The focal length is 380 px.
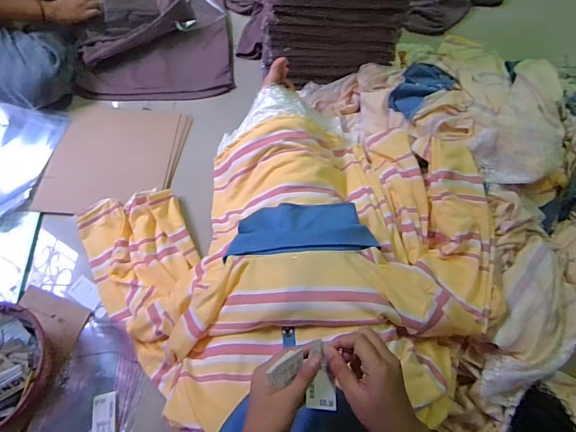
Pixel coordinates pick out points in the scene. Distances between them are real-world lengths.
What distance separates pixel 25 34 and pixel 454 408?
3.639ft

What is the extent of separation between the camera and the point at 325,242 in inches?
22.64

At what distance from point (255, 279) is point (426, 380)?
0.264 m

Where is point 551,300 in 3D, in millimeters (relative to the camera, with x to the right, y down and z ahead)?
(417, 133, 615)

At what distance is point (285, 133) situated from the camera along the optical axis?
26.25 inches

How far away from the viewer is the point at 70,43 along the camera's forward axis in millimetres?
921

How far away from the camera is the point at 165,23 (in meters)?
0.940

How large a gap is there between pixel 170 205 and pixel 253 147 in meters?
0.200

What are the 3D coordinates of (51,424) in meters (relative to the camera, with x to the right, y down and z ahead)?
(-0.380, 0.335, 0.609)

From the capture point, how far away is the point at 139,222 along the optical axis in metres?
0.705

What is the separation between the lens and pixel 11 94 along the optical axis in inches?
31.93

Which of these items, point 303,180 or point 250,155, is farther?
point 250,155

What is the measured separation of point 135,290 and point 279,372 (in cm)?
38.8

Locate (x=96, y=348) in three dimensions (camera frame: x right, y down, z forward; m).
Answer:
(-0.334, 0.229, 0.654)

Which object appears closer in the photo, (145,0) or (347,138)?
(347,138)

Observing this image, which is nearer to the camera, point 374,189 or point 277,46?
point 374,189

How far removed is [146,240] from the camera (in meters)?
0.701

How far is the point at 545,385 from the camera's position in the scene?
24.88 inches

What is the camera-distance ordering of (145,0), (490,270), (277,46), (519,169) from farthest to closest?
1. (145,0)
2. (277,46)
3. (519,169)
4. (490,270)

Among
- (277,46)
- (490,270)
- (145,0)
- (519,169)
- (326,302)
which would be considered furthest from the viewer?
(145,0)

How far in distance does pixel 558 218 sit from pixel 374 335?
0.579 meters

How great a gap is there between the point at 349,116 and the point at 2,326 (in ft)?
2.468

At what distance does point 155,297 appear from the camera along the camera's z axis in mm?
644
